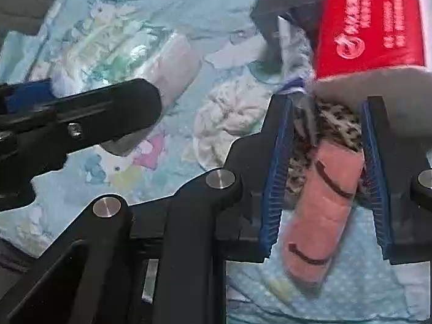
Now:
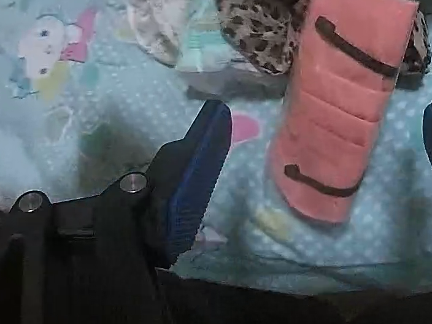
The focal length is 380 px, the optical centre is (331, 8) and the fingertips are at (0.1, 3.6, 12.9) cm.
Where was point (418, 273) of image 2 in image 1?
out of view
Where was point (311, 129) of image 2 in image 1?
[306, 224]
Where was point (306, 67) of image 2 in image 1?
[308, 191]
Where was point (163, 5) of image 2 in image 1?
[222, 143]
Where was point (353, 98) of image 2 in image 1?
[329, 210]
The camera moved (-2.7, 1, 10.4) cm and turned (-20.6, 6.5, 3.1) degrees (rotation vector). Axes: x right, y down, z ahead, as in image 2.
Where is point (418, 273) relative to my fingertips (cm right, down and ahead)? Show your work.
In image 1: out of view, so can't triangulate
Depth by eye ≈ 13.9 cm
Right of the camera ≈ 4.0 cm
Down from the camera ≈ 12.1 cm
Offset = (right, down, depth) - fingertips = (4.0, 12.1, 13.9) - (0.1, 3.6, 12.9) = (3.9, 8.5, 1.0) cm
If I closed now, would that point be between the fingertips? no
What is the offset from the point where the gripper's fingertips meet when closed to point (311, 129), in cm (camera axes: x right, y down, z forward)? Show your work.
In image 1: (306, 224)
Lens distortion: too large to triangulate
Depth by eye ≈ 13.6 cm
Right of the camera ≈ -0.7 cm
Down from the camera ≈ 4.5 cm
Offset = (right, down, depth) - fingertips = (-0.7, 4.5, 13.6) - (0.1, 3.6, 12.9) = (-0.8, 0.9, 0.7) cm
If I closed now, would that point be between the fingertips? yes
